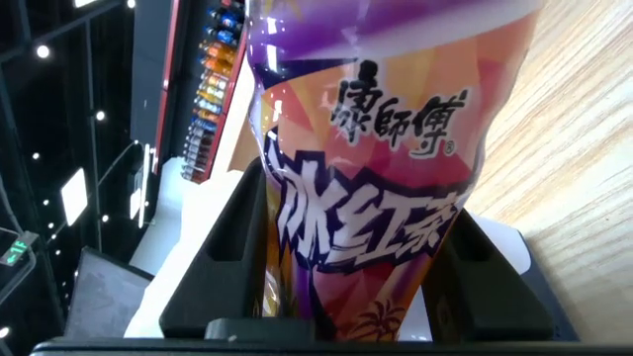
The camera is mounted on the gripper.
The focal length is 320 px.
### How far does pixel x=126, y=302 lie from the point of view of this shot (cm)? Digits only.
61.3

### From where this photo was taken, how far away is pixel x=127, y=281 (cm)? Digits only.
59.7

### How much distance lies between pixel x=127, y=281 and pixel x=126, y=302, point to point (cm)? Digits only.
4.9

